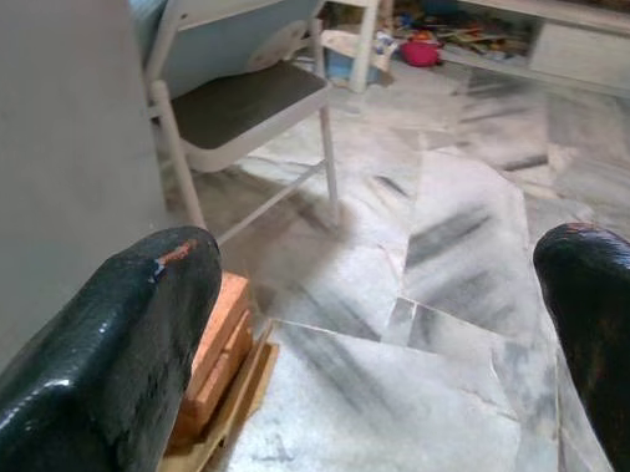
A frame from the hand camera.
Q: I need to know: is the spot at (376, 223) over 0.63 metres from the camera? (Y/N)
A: Y.
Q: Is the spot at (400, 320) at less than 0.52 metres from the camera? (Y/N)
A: N.
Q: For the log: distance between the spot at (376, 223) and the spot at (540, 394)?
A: ~0.551 metres.
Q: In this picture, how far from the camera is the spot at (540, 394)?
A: ~0.971 metres.
